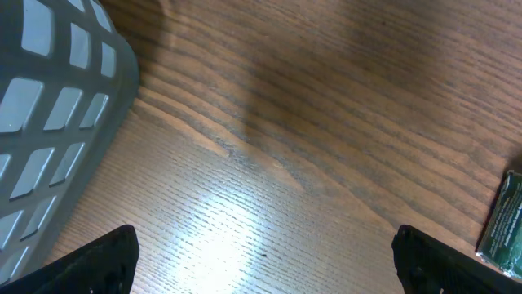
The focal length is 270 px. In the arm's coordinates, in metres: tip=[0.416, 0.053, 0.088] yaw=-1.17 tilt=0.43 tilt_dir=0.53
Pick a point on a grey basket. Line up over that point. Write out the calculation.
Grey basket: pixel (69, 65)
Going straight down, the gripper lands at: (270, 189)
Error right in the image ~ -0.089 m
Error up in the image ~ 0.070 m
Image right, in the arm's axes = (cos(yaw), sin(yaw)) = (cos(-1.17), sin(-1.17)) = (0.390, -0.921)
Image up, in the arm's axes = (-sin(yaw), cos(yaw)) = (0.921, 0.390)
Move = error right * image right + error up * image up = -0.089 * (0.390, -0.921) + 0.070 * (0.921, 0.390) = (0.030, 0.109) m
New position = tip + move = (0.416, 0.053) + (0.030, 0.109) = (0.446, 0.162) m
Distance to move = sqrt(0.030**2 + 0.109**2) = 0.113 m
Already lined up (within 0.02 m)? 0.113 >= 0.02, so no
